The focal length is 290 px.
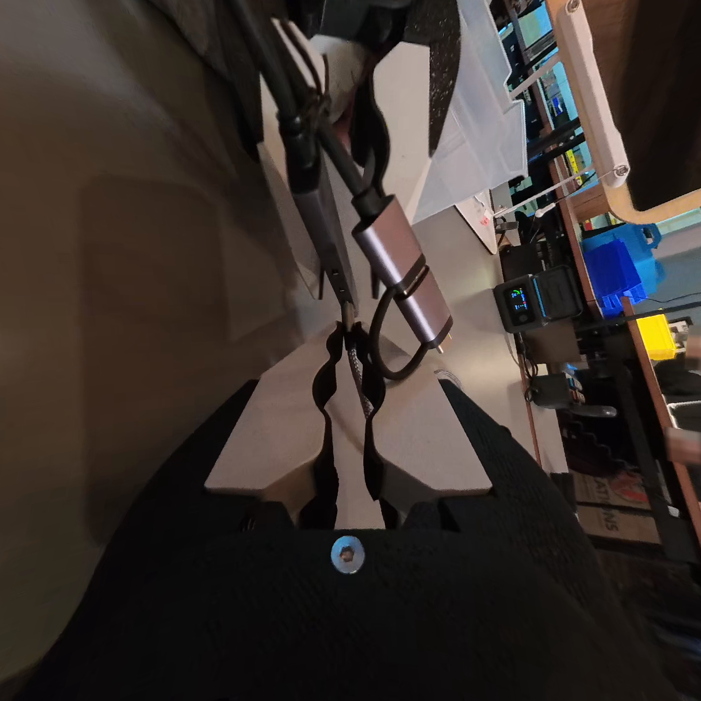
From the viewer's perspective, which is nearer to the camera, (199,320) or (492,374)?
(199,320)

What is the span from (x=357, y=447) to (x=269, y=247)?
12.6 cm

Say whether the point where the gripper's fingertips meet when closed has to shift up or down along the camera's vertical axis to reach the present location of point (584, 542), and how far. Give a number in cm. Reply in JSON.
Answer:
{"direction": "down", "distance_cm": 5.0}

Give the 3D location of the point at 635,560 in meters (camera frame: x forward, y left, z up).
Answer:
(2.702, -2.615, -1.927)

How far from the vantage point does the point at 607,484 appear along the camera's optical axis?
2.896 metres

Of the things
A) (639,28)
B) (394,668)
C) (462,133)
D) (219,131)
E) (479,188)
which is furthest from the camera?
(639,28)

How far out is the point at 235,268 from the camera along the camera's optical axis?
0.479 feet

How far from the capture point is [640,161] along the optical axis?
35.7 cm

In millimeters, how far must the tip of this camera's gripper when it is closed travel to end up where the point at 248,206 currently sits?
85

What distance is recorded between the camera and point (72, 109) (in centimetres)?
11.2

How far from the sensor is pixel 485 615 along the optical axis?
0.043m

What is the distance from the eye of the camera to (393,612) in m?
0.044

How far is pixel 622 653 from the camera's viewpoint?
0.139 ft

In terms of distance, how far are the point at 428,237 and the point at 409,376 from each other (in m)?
0.267

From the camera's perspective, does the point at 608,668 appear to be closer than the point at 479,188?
Yes

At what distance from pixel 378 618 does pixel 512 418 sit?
0.397 m

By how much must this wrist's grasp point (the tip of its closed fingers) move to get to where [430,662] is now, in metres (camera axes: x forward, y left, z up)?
(-0.114, -0.011, -0.055)

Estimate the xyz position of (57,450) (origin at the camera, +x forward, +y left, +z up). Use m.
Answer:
(0.089, 0.089, -0.030)

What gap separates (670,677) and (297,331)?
14.348ft

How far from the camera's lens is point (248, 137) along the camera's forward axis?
15.2 centimetres

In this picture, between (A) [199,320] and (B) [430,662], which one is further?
(A) [199,320]

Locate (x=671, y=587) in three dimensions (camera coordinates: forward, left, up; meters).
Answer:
(2.504, -2.730, -2.016)

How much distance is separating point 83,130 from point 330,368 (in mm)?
132

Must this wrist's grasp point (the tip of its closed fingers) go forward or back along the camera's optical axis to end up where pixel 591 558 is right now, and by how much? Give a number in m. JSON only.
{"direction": "back", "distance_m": 0.100}

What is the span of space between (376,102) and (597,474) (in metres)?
2.224

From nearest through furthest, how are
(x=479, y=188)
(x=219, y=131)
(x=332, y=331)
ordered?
(x=332, y=331)
(x=219, y=131)
(x=479, y=188)

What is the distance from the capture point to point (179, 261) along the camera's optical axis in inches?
5.02
